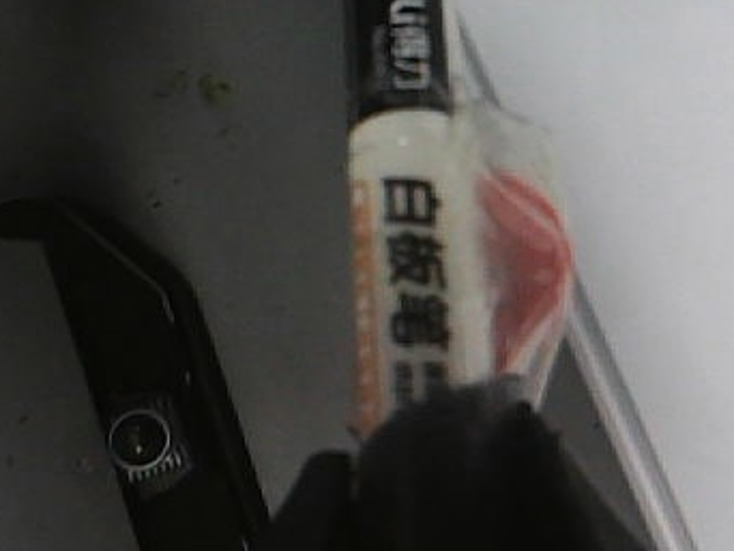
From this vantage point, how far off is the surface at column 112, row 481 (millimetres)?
875 millimetres
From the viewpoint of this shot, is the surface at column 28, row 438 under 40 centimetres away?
nope
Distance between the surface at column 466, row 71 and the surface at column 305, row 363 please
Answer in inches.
27 inches
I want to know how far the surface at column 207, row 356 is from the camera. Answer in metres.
1.07 metres
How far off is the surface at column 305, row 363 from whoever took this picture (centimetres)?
110 centimetres
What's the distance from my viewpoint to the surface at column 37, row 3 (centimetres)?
117 centimetres
